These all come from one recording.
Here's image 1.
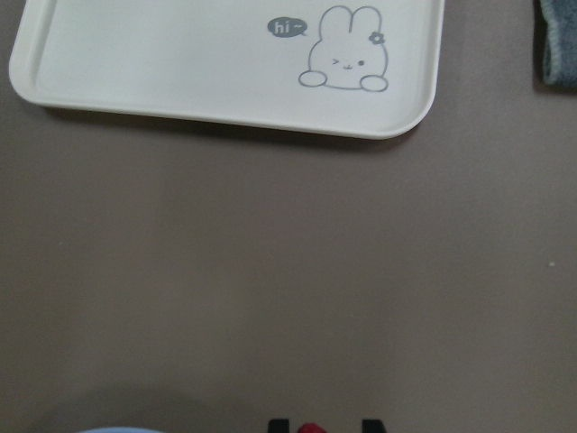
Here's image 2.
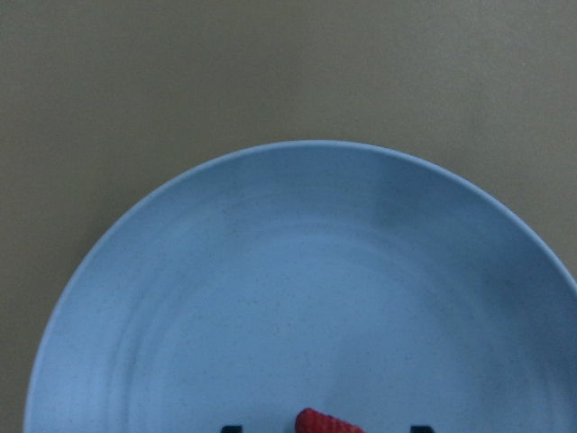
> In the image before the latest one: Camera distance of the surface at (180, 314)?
27.2 cm.
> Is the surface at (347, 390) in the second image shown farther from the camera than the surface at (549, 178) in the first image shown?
Nope.
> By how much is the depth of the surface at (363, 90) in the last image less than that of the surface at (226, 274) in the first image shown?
7.3 cm.
